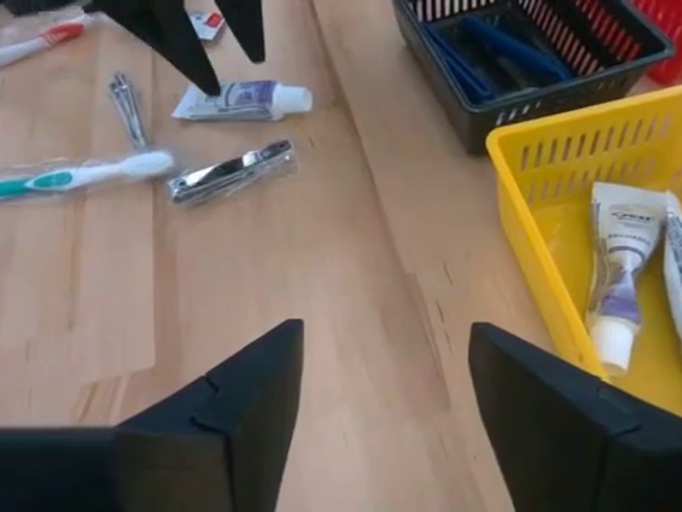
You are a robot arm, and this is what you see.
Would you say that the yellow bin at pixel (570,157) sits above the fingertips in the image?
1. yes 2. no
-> 1. yes
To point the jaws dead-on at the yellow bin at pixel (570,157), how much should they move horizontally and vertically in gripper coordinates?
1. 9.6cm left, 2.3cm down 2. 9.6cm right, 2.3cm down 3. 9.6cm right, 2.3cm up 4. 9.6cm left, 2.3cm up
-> 3. 9.6cm right, 2.3cm up
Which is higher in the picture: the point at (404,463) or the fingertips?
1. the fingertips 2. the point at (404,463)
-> 1. the fingertips
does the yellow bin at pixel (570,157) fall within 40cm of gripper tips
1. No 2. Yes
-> 2. Yes
